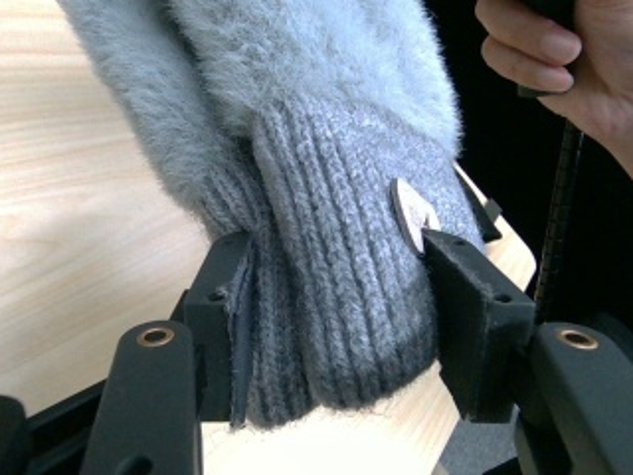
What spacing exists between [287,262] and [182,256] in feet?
0.589

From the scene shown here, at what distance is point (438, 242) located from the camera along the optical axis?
0.296ft

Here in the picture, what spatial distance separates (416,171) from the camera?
0.346ft

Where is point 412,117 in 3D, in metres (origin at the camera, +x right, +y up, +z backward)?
(0.026, 0.033, -0.119)

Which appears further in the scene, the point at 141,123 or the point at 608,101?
the point at 608,101

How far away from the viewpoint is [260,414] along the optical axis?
92mm

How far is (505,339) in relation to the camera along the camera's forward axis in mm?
74

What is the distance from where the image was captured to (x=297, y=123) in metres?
0.092

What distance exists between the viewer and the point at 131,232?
0.245 meters

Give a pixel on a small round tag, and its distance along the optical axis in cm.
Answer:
(414, 216), 9.4 cm

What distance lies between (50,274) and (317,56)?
0.597ft

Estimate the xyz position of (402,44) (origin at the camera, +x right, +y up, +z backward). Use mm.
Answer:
(25, 57, -128)

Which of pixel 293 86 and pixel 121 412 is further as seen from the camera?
pixel 293 86

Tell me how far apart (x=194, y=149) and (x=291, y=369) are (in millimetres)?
55

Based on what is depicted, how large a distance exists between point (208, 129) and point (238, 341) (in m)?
0.053

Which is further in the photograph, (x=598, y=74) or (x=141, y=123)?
(x=598, y=74)

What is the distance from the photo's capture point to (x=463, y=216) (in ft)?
0.382

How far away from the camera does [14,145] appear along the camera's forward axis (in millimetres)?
232
